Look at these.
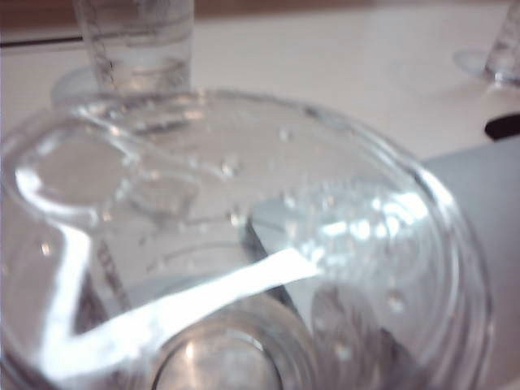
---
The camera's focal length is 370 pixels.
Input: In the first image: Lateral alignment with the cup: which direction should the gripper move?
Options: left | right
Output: left
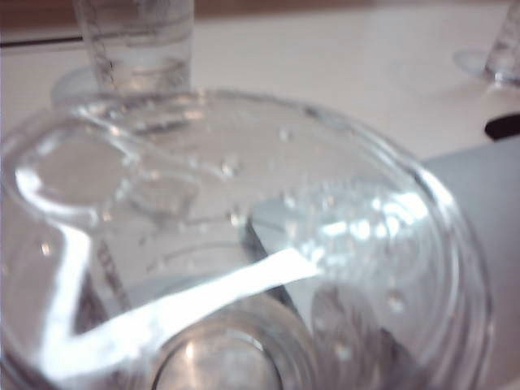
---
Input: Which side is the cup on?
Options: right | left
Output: left
